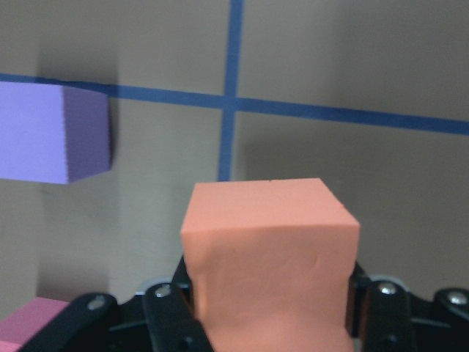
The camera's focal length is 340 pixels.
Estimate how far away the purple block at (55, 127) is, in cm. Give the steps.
True size ≈ 6.1 cm
Edge pixels: (55, 85), (55, 182)
Apparent size = 182 − 85 = 97 px
Depth = focal length × true size ÷ apparent size = 340 × 6.1 ÷ 97 = 21.4 cm
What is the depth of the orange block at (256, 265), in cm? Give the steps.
True size ≈ 6.0 cm
Edge pixels: (186, 265), (353, 265)
Apparent size = 353 − 186 = 167 px
Depth = focal length × true size ÷ apparent size = 340 × 6.0 ÷ 167 = 12.2 cm
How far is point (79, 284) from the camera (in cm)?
28.6
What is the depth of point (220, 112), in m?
0.259
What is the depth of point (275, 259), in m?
0.122
